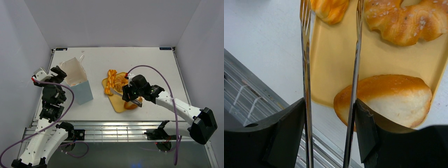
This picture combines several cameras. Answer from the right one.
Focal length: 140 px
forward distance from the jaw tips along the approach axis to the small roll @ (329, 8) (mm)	152
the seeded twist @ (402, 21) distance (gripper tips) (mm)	144
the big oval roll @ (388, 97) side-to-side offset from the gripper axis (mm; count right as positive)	+74
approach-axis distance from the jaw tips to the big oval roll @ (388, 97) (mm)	19
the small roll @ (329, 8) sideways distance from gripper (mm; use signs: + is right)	-5
